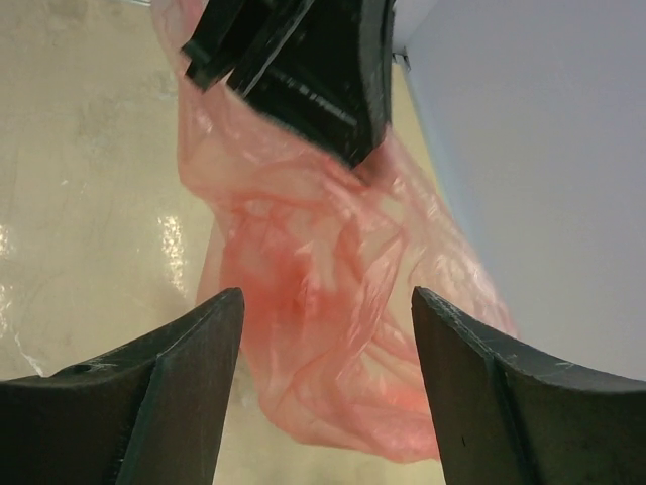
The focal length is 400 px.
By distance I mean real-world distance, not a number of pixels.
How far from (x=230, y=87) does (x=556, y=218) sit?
0.537 m

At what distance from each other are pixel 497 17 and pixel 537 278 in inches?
16.59

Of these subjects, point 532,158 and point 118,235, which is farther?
point 532,158

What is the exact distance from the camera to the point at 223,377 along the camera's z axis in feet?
0.397

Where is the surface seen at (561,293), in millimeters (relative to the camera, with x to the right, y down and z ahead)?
(329, 64, 562)

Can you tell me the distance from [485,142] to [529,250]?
195 millimetres

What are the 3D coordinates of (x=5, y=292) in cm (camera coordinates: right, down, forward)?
(-31.3, 4.2, 37.7)

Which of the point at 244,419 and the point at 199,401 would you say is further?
the point at 244,419

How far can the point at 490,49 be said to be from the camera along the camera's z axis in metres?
0.647

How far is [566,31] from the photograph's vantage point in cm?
54.1

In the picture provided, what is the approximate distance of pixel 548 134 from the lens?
569 mm

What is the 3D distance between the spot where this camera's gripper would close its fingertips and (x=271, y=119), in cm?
8.9

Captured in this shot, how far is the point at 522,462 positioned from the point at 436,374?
0.159 ft

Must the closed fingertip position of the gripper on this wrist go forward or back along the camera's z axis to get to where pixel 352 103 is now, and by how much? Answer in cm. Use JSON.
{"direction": "forward", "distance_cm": 2.4}

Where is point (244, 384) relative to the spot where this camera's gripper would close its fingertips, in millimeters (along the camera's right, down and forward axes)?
(-96, 135, 296)

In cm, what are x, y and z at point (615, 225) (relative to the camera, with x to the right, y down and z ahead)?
(36.2, -2.9, 49.9)

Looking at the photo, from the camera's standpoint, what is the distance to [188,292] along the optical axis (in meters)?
0.453

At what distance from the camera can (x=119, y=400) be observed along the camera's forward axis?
0.063 m

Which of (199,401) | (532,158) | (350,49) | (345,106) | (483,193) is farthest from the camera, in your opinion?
(483,193)

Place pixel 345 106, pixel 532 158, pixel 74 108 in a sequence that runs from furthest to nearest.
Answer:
pixel 532 158
pixel 74 108
pixel 345 106

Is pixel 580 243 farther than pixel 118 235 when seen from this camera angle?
Yes

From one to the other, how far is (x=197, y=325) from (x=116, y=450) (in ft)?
0.139

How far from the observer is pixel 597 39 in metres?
0.508

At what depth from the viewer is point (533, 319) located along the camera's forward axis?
60.0 cm

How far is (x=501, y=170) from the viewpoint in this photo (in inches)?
25.20

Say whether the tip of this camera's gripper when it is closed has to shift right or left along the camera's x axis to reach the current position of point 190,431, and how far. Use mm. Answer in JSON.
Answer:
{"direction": "left", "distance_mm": 32}

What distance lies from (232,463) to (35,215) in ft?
1.087
